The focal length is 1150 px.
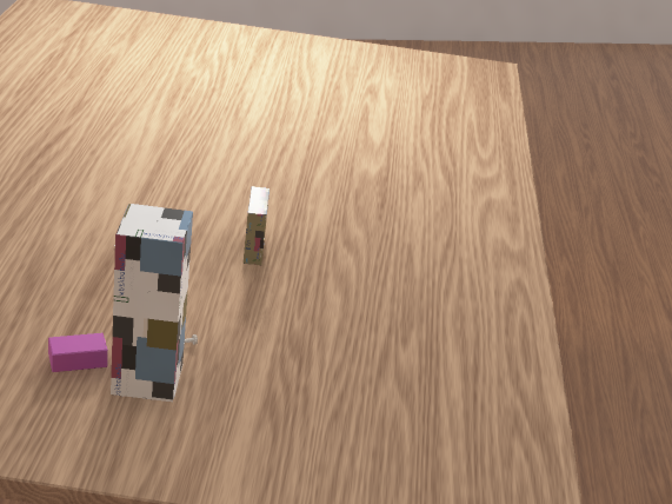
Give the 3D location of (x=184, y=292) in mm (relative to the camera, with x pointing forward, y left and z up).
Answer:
(1277, 168, -45)

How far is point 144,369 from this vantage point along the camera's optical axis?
1285 millimetres

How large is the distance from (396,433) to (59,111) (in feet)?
3.10

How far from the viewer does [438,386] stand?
139.5 cm

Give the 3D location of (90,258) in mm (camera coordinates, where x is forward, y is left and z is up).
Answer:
(1551, 332, -9)

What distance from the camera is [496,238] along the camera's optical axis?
5.708 feet

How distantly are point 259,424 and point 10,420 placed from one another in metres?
0.27

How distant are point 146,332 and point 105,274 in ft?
0.93

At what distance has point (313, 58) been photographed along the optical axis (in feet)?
7.57

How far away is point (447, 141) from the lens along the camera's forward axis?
2029 mm

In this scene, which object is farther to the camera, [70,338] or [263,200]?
[263,200]

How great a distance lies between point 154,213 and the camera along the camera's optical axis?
124.8 centimetres

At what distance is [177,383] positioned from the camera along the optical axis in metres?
1.32

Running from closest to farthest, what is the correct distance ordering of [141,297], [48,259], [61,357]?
[141,297]
[61,357]
[48,259]

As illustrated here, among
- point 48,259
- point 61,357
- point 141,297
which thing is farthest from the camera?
point 48,259

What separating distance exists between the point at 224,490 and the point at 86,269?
0.46 m

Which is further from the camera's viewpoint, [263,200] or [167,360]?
[263,200]

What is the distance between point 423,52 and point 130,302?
52.24 inches

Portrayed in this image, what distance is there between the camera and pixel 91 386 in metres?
1.31

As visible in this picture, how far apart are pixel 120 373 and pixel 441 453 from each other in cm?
36.9

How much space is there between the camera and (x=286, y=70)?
223.5cm

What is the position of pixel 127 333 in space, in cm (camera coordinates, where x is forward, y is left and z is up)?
(126.2, 22.8, -9.0)
